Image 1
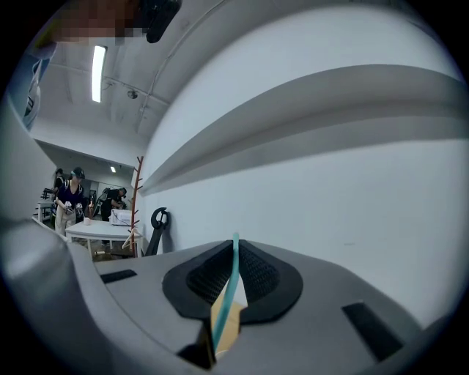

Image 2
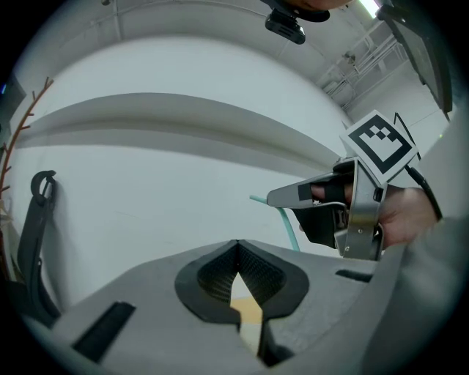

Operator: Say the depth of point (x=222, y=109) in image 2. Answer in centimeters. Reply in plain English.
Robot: Depth: 37.6 centimetres.
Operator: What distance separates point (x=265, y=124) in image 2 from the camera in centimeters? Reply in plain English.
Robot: Estimated at 43.7 centimetres.
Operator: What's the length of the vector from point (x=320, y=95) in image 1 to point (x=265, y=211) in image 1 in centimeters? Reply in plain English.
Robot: The distance is about 41.8 centimetres.
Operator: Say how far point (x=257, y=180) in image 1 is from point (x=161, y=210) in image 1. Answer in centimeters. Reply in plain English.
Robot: approx 79.2 centimetres
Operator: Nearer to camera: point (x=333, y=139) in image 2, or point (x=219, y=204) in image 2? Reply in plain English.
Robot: Point (x=219, y=204) in image 2 is nearer.
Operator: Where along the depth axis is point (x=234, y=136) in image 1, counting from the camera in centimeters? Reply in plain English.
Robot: The camera is 47.5 centimetres from point (x=234, y=136) in image 1.
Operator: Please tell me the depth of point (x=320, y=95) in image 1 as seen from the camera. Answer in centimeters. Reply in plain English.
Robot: Approximately 22.8 centimetres.
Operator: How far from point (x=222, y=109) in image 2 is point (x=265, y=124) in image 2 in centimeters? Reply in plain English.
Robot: Approximately 19.2 centimetres.
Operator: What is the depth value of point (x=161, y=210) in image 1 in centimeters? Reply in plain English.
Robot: It's 77.3 centimetres away.
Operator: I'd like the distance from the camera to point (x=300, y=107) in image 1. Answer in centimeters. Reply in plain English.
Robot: Maybe 28.8 centimetres.
